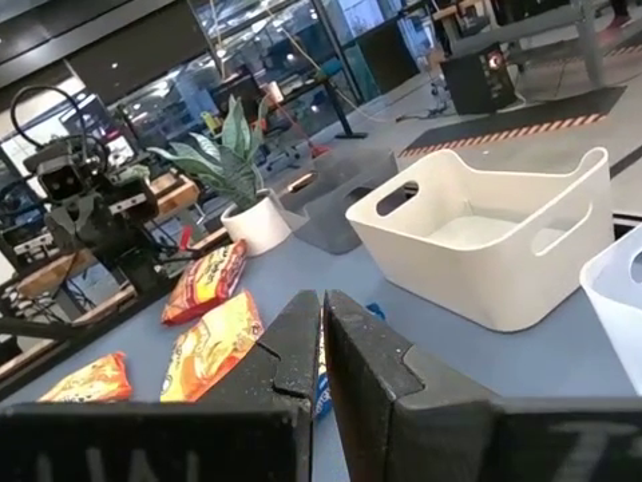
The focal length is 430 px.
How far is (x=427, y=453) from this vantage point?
0.051 meters

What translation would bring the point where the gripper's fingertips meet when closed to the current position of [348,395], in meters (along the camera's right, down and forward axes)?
(0.003, 0.011, -0.028)

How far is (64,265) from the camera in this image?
5.467 feet

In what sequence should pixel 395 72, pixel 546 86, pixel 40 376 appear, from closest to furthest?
pixel 40 376 < pixel 546 86 < pixel 395 72

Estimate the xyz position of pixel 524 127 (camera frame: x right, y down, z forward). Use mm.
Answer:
(1253, -699, 2794)

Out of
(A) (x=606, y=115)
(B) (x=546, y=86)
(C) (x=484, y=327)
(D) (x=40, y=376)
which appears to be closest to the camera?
(C) (x=484, y=327)

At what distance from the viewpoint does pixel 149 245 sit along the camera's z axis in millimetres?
718

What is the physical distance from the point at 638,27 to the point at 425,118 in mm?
1547

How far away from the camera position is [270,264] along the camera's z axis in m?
0.634

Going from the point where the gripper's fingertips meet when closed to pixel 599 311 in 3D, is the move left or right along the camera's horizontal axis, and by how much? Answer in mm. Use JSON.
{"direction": "right", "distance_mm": 129}

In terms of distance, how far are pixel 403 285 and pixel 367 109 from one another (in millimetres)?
5064

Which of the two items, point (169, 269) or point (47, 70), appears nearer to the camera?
point (169, 269)

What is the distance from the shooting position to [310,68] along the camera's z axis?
4.766 meters

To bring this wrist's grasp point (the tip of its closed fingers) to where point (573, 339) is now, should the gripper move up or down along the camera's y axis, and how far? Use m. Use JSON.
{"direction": "down", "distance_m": 0.046}

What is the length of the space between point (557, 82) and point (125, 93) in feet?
12.153

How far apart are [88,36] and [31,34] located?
1.615 feet

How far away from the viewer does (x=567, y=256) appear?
31.1 centimetres

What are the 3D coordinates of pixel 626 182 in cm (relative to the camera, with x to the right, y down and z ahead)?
(123.4, -23.6, 185.8)

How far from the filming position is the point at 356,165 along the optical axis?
0.740m

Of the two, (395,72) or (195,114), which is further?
(395,72)

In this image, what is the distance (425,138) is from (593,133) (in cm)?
133.5

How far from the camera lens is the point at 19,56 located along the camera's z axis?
12.409ft

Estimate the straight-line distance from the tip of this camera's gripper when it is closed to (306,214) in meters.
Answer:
0.450

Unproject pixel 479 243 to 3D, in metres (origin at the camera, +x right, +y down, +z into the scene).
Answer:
(0.153, 0.002, 0.438)

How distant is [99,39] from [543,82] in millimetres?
3848

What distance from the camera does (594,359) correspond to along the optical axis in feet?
0.913

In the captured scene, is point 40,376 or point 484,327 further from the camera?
point 40,376
